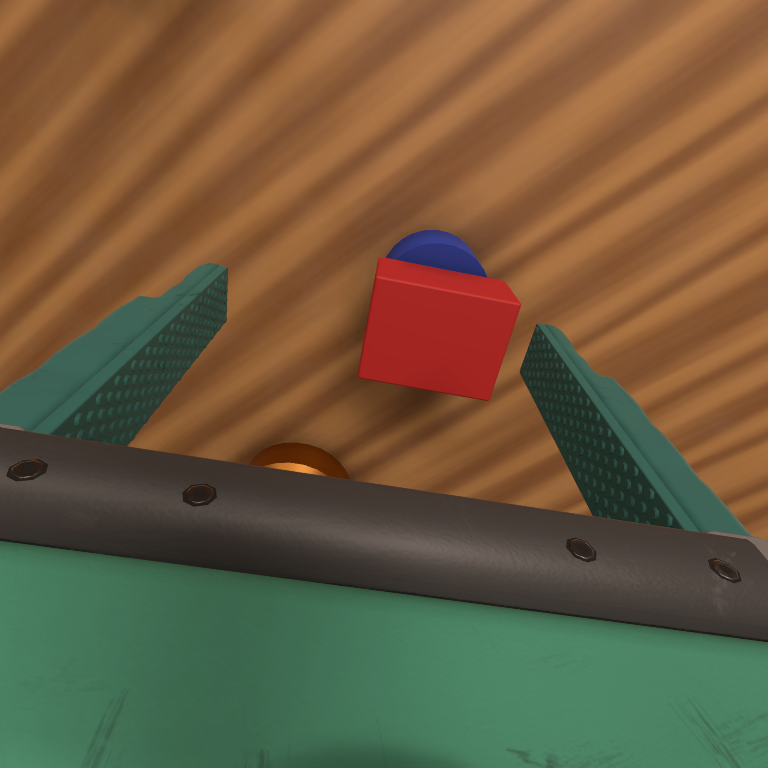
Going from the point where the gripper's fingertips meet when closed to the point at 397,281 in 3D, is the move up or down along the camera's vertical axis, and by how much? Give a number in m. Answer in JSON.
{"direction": "up", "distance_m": 0.035}

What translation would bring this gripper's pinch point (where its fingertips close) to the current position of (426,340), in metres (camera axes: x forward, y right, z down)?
(0.099, 0.028, -0.001)

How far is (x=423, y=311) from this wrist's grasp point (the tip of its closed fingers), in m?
0.10

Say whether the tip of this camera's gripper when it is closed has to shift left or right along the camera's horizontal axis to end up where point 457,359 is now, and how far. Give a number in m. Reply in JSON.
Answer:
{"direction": "right", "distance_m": 0.048}

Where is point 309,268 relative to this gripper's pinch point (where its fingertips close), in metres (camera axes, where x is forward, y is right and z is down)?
(0.181, -0.058, -0.066)

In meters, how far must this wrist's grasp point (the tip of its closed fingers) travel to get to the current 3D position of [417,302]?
0.09

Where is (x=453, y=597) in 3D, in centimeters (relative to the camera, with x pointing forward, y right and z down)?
(6.6, 0.9, 2.9)

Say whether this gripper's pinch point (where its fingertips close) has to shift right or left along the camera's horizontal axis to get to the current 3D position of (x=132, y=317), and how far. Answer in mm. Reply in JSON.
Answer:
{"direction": "left", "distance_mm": 71}

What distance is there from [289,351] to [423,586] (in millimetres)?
371

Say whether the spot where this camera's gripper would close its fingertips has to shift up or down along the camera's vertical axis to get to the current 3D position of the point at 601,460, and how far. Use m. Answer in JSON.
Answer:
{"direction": "down", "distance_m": 0.048}

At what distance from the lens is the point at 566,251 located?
37.6 centimetres

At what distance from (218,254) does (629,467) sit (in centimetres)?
34.6

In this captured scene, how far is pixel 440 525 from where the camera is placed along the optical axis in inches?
2.94

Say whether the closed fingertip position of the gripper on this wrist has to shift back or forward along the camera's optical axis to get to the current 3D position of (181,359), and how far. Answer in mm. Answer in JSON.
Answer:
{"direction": "back", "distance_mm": 48}

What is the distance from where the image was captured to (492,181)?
355 millimetres

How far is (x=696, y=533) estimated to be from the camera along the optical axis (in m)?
0.09

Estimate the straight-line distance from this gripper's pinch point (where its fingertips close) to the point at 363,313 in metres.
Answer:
0.20

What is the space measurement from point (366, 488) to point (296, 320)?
1.127ft

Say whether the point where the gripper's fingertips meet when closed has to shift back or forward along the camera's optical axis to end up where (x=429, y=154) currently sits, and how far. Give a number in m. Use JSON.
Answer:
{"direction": "forward", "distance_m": 0.141}

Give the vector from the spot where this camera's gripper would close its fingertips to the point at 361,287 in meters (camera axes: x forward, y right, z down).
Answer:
(0.187, -0.017, -0.052)
